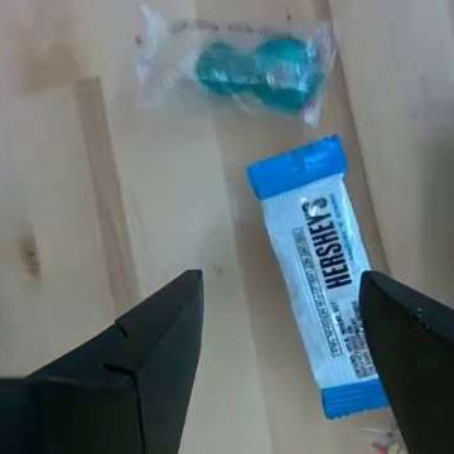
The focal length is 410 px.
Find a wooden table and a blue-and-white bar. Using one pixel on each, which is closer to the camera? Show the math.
Wooden table: pixel (3, 189), depth ≈ 17.7 cm
Blue-and-white bar: pixel (318, 274), depth ≈ 14.0 cm
Compare the depths: 14.0 < 17.7
Closer to the camera: blue-and-white bar
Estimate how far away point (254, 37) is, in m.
0.151
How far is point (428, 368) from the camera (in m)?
0.074
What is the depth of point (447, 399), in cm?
6.8
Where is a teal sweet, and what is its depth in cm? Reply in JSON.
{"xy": [255, 72], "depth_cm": 14.7}
